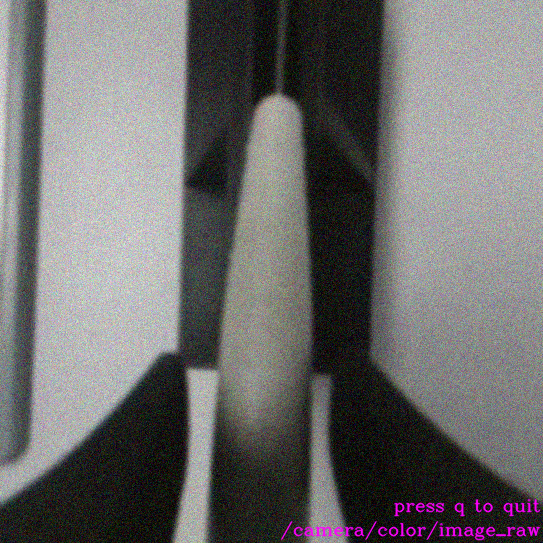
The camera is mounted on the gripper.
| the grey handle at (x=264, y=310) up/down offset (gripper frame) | up 0.023 m |
